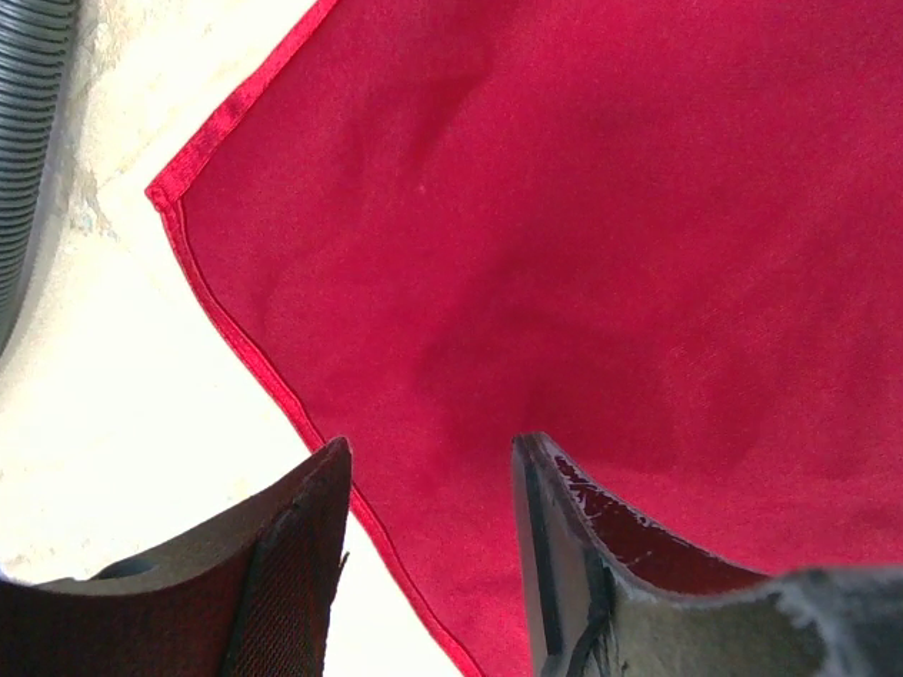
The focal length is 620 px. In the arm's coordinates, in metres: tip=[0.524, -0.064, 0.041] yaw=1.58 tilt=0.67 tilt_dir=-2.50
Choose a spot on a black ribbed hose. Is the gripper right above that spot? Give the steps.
Black ribbed hose: pixel (16, 23)
Spot straight below the gripper: (480, 408)
Error right in the picture ≈ -0.125 m
Error up in the picture ≈ 0.100 m
Picture right, in the arm's axes = (cos(yaw), sin(yaw)) = (cos(1.58), sin(1.58)) = (-0.009, 1.000)
Picture up, in the arm's axes = (-sin(yaw), cos(yaw)) = (-1.000, -0.009)
Move = error right × picture right + error up × picture up = -0.125 × (-0.009, 1.000) + 0.100 × (-1.000, -0.009) = (-0.099, -0.126) m
Goal = tip + move = (0.524, -0.064) + (-0.099, -0.126) = (0.425, -0.190) m
Length of the move = √((-0.099)² + (-0.126)²) = 0.160 m
Lined up (within 0.02 m)? 0.160 ≥ 0.02, so no
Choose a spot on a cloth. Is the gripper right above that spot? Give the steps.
Cloth: pixel (652, 223)
Spot straight below the gripper: (480, 408)
Error right in the picture ≈ 0.041 m
Error up in the picture ≈ 0.053 m
Picture right, in the arm's axes = (cos(yaw), sin(yaw)) = (cos(1.58), sin(1.58)) = (-0.009, 1.000)
Picture up, in the arm's axes = (-sin(yaw), cos(yaw)) = (-1.000, -0.009)
Move = error right × picture right + error up × picture up = 0.041 × (-0.009, 1.000) + 0.053 × (-1.000, -0.009) = (-0.053, 0.041) m
Goal = tip + move = (0.524, -0.064) + (-0.053, 0.041) = (0.471, -0.023) m
Length of the move = √((-0.053)² + 0.041²) = 0.067 m
Lined up (within 0.02 m)? 0.067 ≥ 0.02, so no
